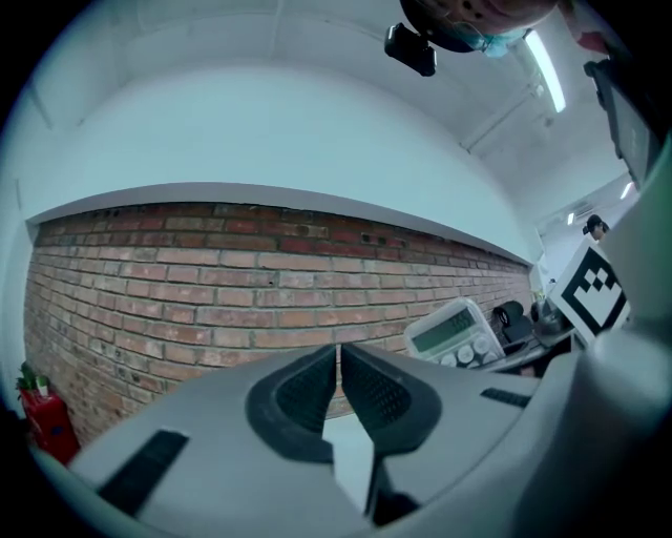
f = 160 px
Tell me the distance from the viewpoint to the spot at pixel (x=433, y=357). 160 millimeters
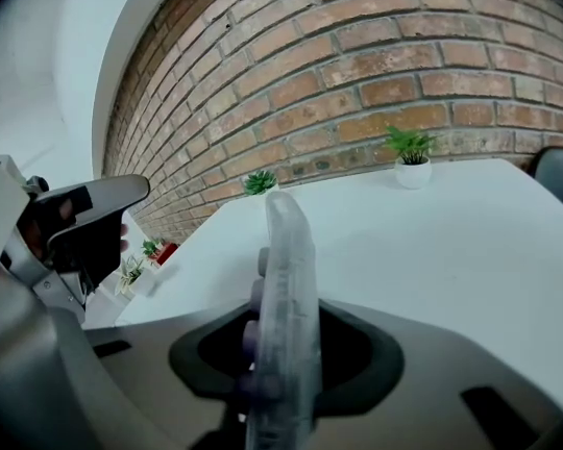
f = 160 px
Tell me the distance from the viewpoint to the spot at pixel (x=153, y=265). 1171 millimeters
